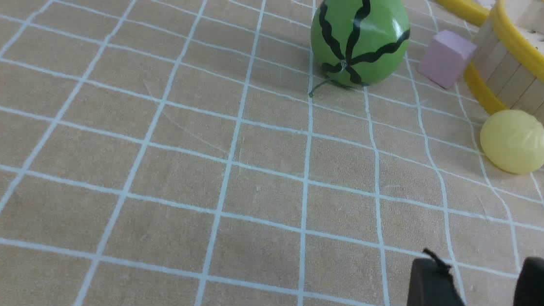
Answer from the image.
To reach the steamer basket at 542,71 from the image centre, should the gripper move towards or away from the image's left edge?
away from
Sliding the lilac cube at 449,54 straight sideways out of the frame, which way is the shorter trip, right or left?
right
